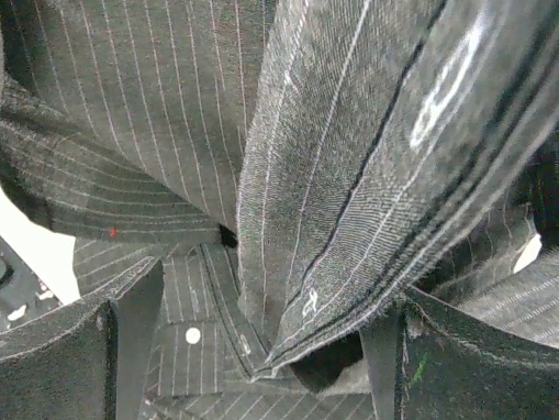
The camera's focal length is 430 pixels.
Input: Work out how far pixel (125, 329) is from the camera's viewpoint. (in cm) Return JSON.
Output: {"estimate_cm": 10.4}
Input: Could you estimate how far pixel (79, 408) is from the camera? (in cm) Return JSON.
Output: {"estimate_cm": 7.8}
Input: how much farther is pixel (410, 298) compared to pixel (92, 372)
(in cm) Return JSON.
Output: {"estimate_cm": 2.1}
